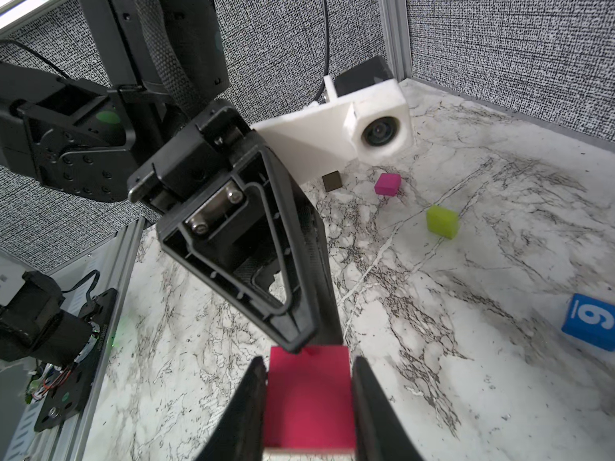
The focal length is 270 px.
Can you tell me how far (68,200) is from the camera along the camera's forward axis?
60.7 centimetres

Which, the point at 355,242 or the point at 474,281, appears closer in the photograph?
the point at 474,281

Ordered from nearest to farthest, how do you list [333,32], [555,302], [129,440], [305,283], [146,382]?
[305,283] < [555,302] < [129,440] < [146,382] < [333,32]

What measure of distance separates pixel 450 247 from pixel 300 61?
0.504 m

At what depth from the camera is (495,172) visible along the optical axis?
1.140 feet

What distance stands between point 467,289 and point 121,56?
332 mm

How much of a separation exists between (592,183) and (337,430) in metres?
0.380

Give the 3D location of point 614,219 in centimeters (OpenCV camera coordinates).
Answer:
(30.2, -1.0, 25.9)

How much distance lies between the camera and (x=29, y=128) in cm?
17.2

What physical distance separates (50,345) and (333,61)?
705 mm

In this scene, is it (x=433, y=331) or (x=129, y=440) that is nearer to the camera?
(x=433, y=331)

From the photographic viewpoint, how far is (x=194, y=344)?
0.364m

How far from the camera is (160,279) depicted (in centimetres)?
48.3

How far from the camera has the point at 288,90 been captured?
0.618 metres

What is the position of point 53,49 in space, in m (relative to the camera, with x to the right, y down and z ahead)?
(-0.452, -0.302, 0.471)

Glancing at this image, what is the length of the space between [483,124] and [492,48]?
0.428ft

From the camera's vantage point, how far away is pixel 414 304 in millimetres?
284

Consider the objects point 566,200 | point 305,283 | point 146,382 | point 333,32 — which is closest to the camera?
point 305,283

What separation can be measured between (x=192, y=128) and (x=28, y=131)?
135 mm

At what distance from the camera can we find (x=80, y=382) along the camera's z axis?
38.7cm

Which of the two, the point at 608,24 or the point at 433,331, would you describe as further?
the point at 608,24

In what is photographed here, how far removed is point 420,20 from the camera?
54.6cm

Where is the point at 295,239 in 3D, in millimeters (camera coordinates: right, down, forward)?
(-5, 3, 112)
